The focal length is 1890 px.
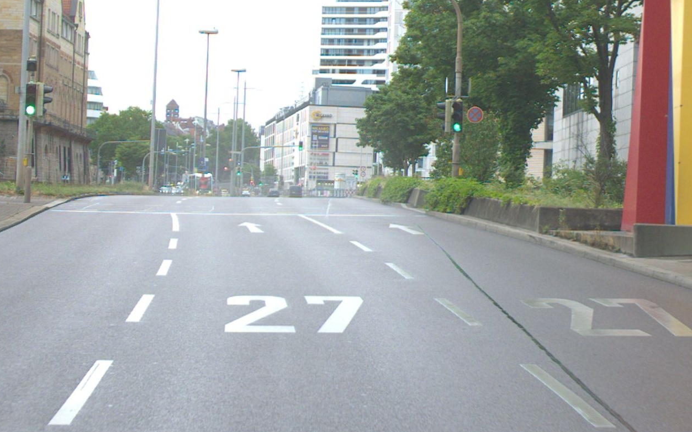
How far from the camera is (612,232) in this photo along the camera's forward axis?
2856cm

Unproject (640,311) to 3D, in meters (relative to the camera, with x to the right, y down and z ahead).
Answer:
(2.87, 0.93, 18.48)

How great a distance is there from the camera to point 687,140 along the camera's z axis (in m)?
31.0

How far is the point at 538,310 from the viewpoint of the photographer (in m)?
18.4

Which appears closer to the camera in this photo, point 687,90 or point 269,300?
point 269,300

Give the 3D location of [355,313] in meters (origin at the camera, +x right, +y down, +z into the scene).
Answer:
(0.09, 0.92, 17.96)

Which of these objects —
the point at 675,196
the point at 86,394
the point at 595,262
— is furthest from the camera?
the point at 675,196

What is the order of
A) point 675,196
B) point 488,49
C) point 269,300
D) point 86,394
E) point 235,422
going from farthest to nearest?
point 488,49
point 675,196
point 269,300
point 86,394
point 235,422

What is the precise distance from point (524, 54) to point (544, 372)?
42.9 metres

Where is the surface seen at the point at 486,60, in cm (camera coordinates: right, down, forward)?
(422, -464, 5661)

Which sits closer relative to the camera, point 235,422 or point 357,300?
point 235,422

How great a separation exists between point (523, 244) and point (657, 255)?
5204mm

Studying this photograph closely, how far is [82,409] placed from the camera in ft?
36.5

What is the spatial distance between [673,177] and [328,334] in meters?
16.6

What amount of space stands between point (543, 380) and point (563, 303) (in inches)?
254

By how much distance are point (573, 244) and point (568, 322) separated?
12.5 metres

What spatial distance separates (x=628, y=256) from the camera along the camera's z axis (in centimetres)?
2587

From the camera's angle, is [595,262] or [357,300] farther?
[595,262]

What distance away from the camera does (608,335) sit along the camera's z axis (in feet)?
52.3

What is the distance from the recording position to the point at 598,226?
33072 mm

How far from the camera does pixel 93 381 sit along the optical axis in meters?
12.3

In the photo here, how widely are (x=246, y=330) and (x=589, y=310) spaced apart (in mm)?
4025

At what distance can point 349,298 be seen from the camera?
1948cm
